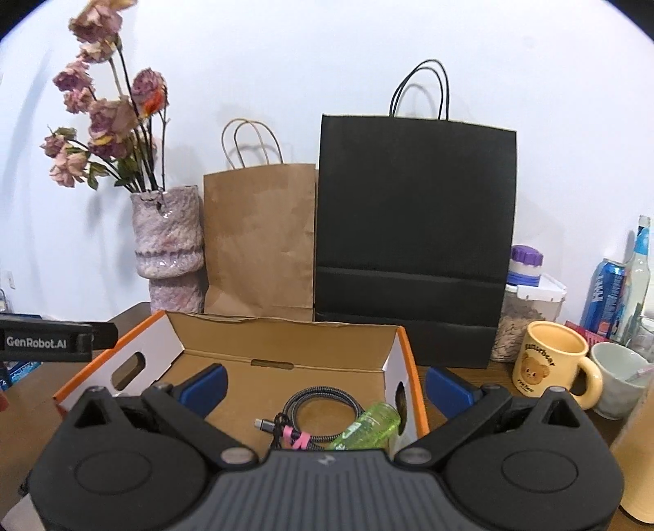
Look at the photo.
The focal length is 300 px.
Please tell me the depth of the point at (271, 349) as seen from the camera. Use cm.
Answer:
39.4 centimetres.
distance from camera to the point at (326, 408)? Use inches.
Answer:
12.6 inches.
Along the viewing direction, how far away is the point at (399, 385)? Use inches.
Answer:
11.7 inches.
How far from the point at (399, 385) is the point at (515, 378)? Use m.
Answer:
0.186 metres.
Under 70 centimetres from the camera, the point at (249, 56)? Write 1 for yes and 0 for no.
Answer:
1
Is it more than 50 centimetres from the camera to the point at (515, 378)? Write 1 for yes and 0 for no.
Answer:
0
